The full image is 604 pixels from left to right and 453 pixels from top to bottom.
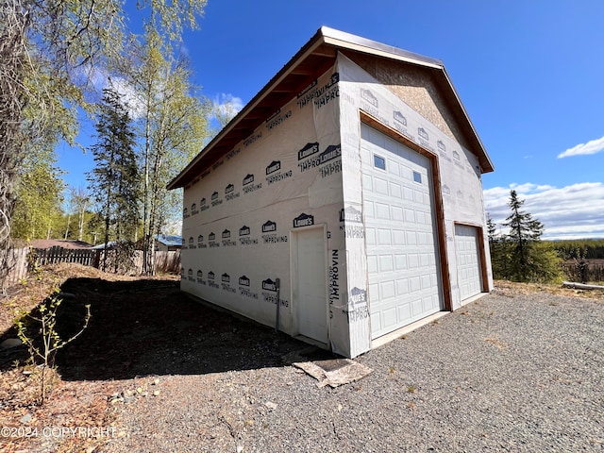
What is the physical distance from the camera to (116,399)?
9.49 ft

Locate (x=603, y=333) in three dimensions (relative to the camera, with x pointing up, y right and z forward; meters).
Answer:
(-2.02, 5.69, 4.69)

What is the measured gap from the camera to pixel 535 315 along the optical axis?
5.99 meters

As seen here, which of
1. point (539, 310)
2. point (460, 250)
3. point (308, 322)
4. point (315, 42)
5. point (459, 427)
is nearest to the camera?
point (459, 427)

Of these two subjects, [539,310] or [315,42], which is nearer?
[315,42]

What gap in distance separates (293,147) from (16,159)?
464 cm

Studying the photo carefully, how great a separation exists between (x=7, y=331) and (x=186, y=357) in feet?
13.2

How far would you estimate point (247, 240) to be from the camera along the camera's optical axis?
21.3 ft

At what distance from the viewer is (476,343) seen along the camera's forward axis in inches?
174

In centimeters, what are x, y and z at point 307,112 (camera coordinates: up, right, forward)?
(220, 10, 481)

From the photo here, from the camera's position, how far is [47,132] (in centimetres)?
530

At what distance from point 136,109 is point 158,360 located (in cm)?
1503

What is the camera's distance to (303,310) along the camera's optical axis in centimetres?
487

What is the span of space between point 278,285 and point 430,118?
6.58 meters

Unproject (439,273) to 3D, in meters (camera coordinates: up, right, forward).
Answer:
(-1.27, 3.73, 6.75)

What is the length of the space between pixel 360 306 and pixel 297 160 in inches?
117

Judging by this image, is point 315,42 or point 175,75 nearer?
point 315,42

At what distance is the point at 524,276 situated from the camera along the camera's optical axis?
2053 cm

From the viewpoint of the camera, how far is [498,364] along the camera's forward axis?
361cm

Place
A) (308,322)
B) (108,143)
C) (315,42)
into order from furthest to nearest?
1. (108,143)
2. (308,322)
3. (315,42)

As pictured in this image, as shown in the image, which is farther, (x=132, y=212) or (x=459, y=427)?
(x=132, y=212)

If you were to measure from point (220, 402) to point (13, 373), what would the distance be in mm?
3049

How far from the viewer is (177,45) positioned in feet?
17.3
